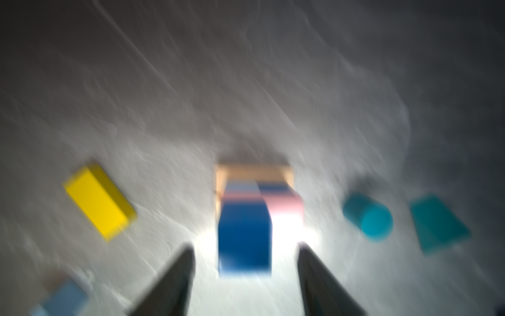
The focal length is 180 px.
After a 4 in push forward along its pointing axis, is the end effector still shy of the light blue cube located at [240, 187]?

no

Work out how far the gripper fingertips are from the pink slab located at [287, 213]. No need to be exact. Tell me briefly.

Distance is 2 in.

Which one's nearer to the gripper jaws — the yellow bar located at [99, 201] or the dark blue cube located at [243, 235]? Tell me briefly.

The dark blue cube — that one's closer.

